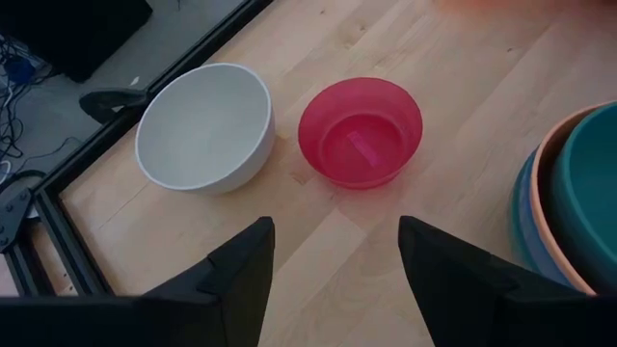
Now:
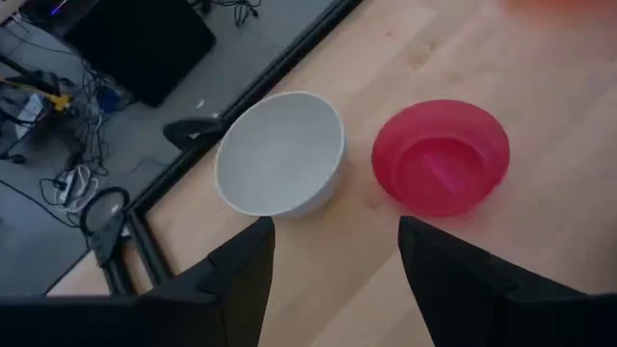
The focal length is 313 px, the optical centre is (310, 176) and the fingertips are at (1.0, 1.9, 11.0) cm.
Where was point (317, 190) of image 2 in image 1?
[240, 162]
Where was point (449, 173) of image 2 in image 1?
[372, 148]
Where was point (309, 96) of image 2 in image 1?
[237, 69]
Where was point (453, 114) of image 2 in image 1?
[377, 92]
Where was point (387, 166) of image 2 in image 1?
[314, 141]
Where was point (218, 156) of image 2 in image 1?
[139, 128]
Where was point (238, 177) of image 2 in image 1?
[161, 151]
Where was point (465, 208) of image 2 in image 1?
[384, 181]
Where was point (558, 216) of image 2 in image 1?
[462, 185]
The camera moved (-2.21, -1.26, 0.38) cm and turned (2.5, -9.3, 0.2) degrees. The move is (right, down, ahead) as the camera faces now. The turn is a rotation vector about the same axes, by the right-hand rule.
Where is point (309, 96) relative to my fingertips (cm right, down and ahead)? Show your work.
Same point in image 1: (237, 69)
Lens distortion: small
Corrected for the turn = (237, 69) rotated by (-2.5, 9.3, -0.2) degrees = (289, 87)
Parallax in x = 289 − 309 = -20 px
Pixels from centre = 289 − 310 = -21 px
Depth = (focal length × move right − pixels from centre × move ahead) ÷ parallax = (313 × (-2.21) − (-21) × 0.38) ÷ (-20) = (-691.73 − (-7.98)) ÷ (-20) = -683.75 ÷ (-20) = 34.2 cm
Right of the camera = (x − centre x) × depth ÷ focal length = (309 − 310) × 34.2 ÷ 313 = -0.1 cm
Down from the camera = (y − centre y) × depth ÷ focal length = (96 − 176) × 34.2 ÷ 313 = -8.7 cm
From the fingertips = (right, down, depth) − fingertips = (-0.1, -8.7, 34.2) − (1.0, 1.9, 11.0) = (-1.1, -10.6, 23.2) cm
Between the fingers? no
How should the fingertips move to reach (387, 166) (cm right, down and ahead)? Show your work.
Same point in image 1: (314, 141)
Lens distortion: small
Corrected for the turn = (314, 141) rotated by (-2.5, 9.3, -0.2) degrees = (365, 154)
Parallax in x = 365 − 387 = -22 px
Pixels from centre = 365 − 310 = 55 px
Depth = (focal length × move right − pixels from centre × move ahead) ÷ parallax = (313 × (-2.21) − 55 × 0.38) ÷ (-22) = (-691.73 − 20.9) ÷ (-22) = -712.63 ÷ (-22) = 32.4 cm
Right of the camera = (x − centre x) × depth ÷ focal length = (387 − 310) × 32.4 ÷ 313 = 8.0 cm
Down from the camera = (y − centre y) × depth ÷ focal length = (166 − 176) × 32.4 ÷ 313 = -1.0 cm
From the fingertips = (right, down, depth) − fingertips = (8.0, -1.0, 32.4) − (1.0, 1.9, 11.0) = (7.0, -2.9, 21.4) cm
Between the fingers? no
